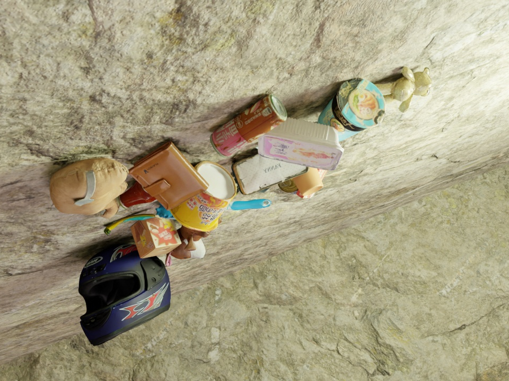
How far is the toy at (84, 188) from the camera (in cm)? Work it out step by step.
Edges: (49, 188), (126, 188)
Physical size across the line of sight ≈ 14.5 cm
Size in pixels = 126 - 49 = 77 px
Focal length ≈ 490 px
Distance = focal length * physical size / size in pixels = 490 * 14.5 / 77 = 92.3 cm
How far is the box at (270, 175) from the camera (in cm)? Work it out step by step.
Edges: (241, 192), (307, 167)
Physical size across the line of sight ≈ 16.8 cm
Size in pixels = sqrt((307 - 241)^2 + (192 - 167)^2) = 71 px
Distance = focal length * physical size / size in pixels = 490 * 16.8 / 71 = 115.9 cm
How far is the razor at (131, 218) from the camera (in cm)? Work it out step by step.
Edges: (104, 233), (154, 214)
Physical size across the line of sight ≈ 13.6 cm
Size in pixels = sqrt((154 - 104)^2 + (233 - 214)^2) = 53 px
Distance = focal length * physical size / size in pixels = 490 * 13.6 / 53 = 125.7 cm
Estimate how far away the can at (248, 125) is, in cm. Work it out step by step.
Edges: (214, 149), (282, 103)
Physical size across the line of sight ≈ 15.4 cm
Size in pixels = sqrt((282 - 214)^2 + (149 - 103)^2) = 82 px
Distance = focal length * physical size / size in pixels = 490 * 15.4 / 82 = 92.0 cm
